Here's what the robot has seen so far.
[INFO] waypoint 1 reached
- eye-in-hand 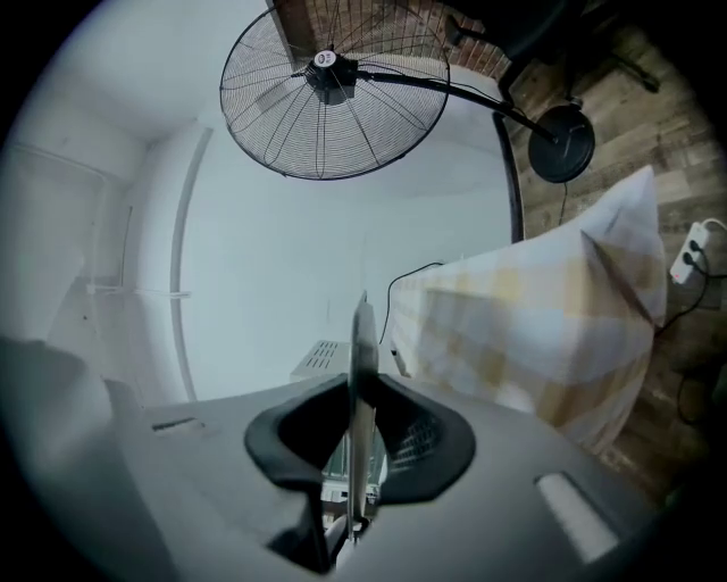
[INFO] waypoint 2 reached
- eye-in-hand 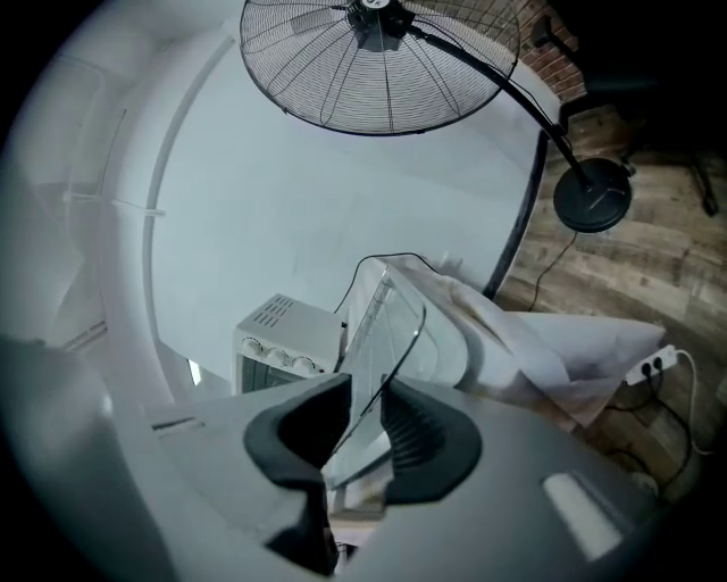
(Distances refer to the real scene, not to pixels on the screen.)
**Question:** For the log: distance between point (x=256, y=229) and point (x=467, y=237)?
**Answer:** A string stretched from point (x=256, y=229) to point (x=467, y=237) would measure 1030mm.

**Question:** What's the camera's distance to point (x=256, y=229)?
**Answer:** Point (x=256, y=229) sits 708mm from the camera.

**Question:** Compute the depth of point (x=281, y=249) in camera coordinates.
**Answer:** Seen from the camera, point (x=281, y=249) lies at a depth of 746mm.

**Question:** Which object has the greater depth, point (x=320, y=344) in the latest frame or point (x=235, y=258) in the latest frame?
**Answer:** In terms of distance to the camera, between point (x=320, y=344) in the latest frame and point (x=235, y=258) in the latest frame the larger belongs to point (x=235, y=258) in the latest frame.

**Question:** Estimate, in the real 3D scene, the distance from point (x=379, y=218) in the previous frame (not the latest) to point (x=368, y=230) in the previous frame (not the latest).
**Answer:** The vector from point (x=379, y=218) in the previous frame (not the latest) to point (x=368, y=230) in the previous frame (not the latest) has a length of 79mm.

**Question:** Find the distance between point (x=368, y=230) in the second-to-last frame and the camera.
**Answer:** Judging by eye, point (x=368, y=230) in the second-to-last frame is 788mm from the camera.

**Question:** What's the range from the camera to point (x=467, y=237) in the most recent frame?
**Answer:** The distance from the camera to point (x=467, y=237) in the most recent frame is 759mm.

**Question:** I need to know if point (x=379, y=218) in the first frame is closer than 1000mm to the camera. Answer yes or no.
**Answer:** yes

